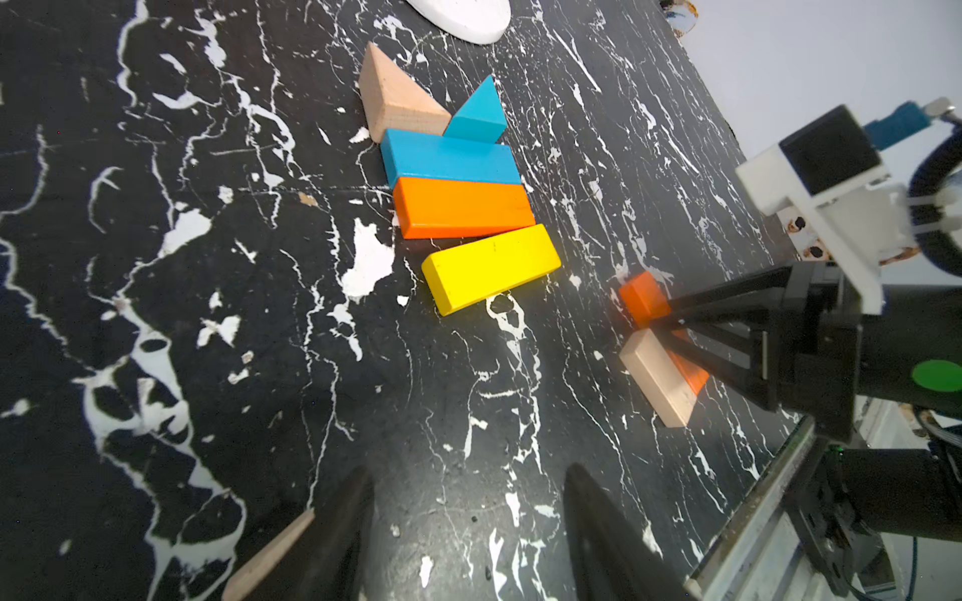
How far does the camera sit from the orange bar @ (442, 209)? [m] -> Estimated at 0.189 m.
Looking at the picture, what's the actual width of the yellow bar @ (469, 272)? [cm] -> I'd estimate 3.0 cm.
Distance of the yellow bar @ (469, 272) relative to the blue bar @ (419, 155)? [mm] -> Estimated: 70 mm.
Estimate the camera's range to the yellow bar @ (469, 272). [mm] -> The depth is 183 mm.
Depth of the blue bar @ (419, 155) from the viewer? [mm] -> Approximately 193 mm.
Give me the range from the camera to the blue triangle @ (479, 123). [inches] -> Around 8.2 in.
